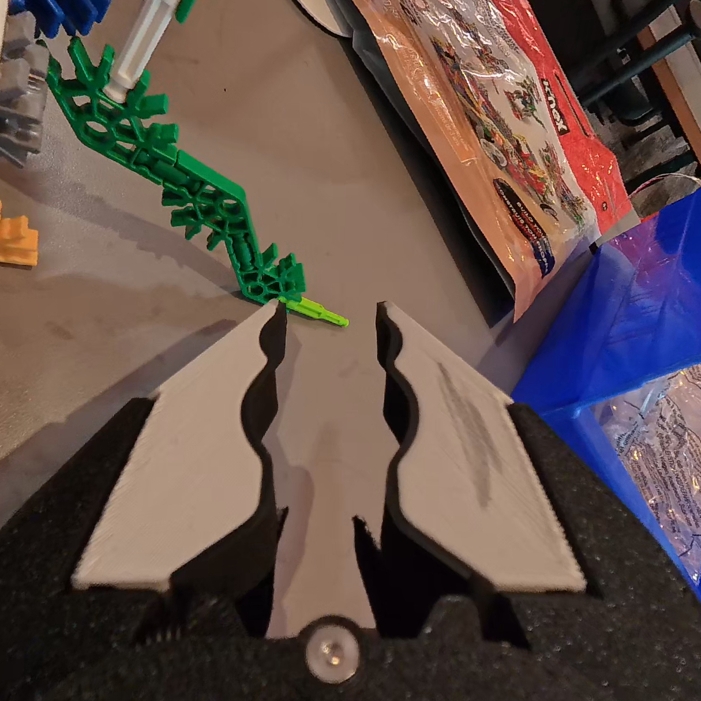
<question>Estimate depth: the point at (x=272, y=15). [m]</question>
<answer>Maybe 0.233 metres.</answer>
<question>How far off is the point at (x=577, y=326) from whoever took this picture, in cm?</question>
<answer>28.9 centimetres or so.</answer>
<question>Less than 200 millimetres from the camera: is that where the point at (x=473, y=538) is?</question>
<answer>Yes.</answer>
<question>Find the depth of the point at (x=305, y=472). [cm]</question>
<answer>Estimated at 17.0 centimetres.</answer>
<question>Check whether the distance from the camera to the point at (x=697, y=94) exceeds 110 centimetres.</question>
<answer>Yes.</answer>
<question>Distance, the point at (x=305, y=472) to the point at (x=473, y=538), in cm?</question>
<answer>My estimate is 10.9 centimetres.</answer>
